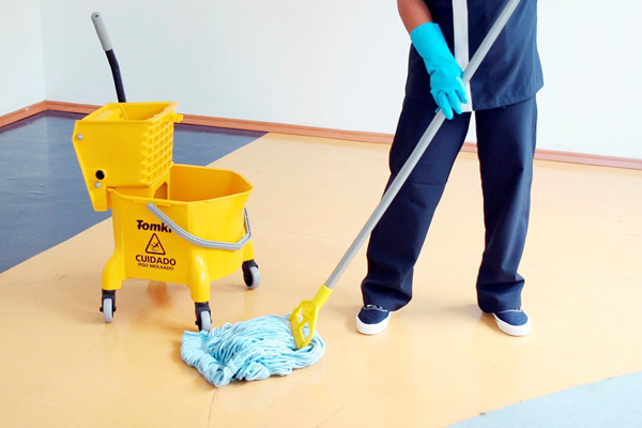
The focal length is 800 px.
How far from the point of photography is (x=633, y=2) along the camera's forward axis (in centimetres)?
325

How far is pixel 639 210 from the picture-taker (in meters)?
2.94

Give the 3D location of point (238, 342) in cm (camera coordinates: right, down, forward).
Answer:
(-19, 29, 180)

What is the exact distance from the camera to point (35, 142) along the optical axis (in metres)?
3.49

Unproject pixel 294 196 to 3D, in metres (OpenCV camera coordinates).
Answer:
(-0.10, -0.07, 2.95)

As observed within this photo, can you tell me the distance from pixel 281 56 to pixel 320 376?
2.22 m

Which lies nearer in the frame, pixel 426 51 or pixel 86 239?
pixel 426 51

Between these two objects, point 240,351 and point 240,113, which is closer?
point 240,351

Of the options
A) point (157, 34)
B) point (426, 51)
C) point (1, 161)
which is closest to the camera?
point (426, 51)

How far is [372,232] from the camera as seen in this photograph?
2.00 metres

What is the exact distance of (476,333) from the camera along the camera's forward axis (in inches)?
79.3

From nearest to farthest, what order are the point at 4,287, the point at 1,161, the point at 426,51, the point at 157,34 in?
the point at 426,51 < the point at 4,287 < the point at 1,161 < the point at 157,34

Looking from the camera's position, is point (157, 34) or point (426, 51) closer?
point (426, 51)

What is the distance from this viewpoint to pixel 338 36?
3596 millimetres

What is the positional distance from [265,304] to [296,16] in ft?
6.18

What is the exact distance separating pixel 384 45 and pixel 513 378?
2.06m

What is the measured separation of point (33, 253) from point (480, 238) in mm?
1399

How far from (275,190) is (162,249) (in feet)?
3.60

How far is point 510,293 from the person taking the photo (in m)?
2.03

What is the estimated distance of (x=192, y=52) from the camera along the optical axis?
12.5 ft

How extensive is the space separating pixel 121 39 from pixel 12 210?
1412 mm

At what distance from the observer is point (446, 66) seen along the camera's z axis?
1.72 m

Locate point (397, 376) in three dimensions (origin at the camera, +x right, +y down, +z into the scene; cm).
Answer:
(17, 37, 181)
